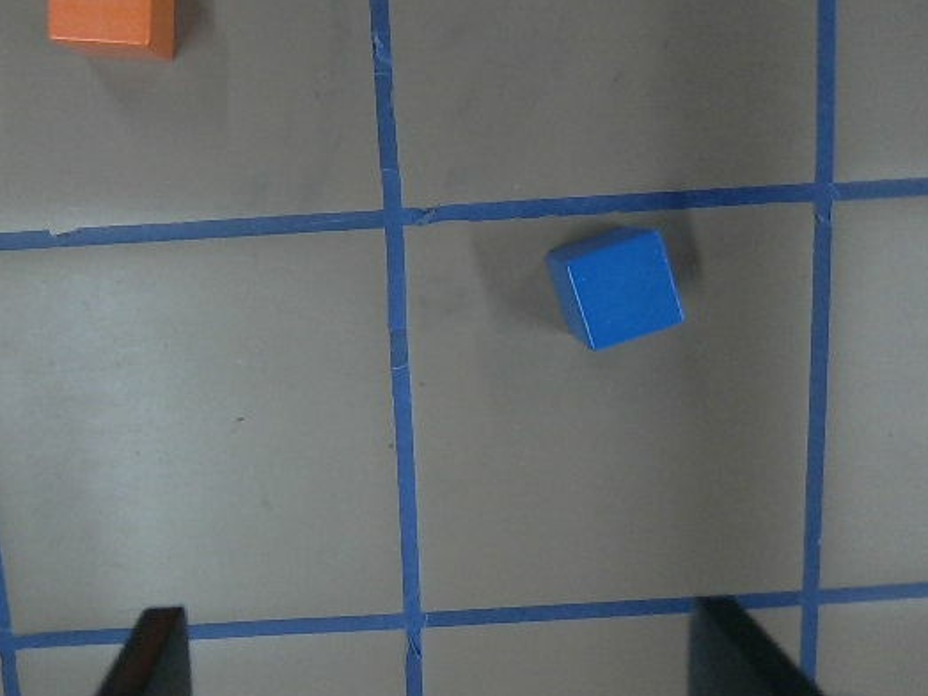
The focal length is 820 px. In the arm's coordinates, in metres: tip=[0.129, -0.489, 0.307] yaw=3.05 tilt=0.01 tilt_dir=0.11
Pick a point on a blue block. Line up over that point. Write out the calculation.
Blue block: at (614, 286)
Going straight down, the gripper lands at: (401, 373)
Offset right in the picture ≈ 0.107 m
Offset up in the picture ≈ 0.050 m
Picture right, in the arm's axes = (cos(yaw), sin(yaw)) = (cos(3.05), sin(3.05)) = (-0.996, 0.091)
Picture up, in the arm's axes = (-sin(yaw), cos(yaw)) = (-0.091, -0.996)
Move = offset right × picture right + offset up × picture up = 0.107 × (-0.996, 0.091) + 0.050 × (-0.091, -0.996) = (-0.111, -0.040) m
Target = tip + move = (0.129, -0.489) + (-0.111, -0.040) = (0.018, -0.529) m
Length of the move = √((-0.111)² + (-0.040)²) = 0.118 m
Lined up already (within 0.02 m)? 0.118 ≥ 0.02, so no
